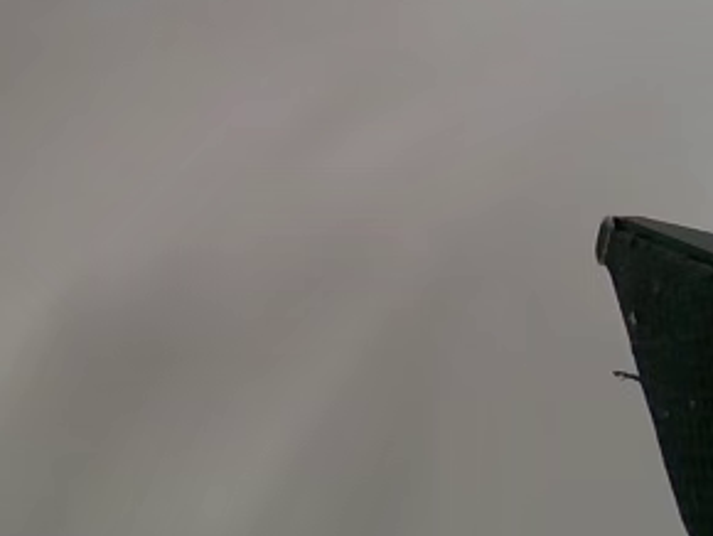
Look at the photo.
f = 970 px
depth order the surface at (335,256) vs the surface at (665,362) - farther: the surface at (335,256)
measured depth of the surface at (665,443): 9.5cm
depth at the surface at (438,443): 14.2cm
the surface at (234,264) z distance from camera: 16.2cm
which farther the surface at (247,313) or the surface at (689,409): the surface at (247,313)
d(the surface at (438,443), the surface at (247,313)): 3.6cm
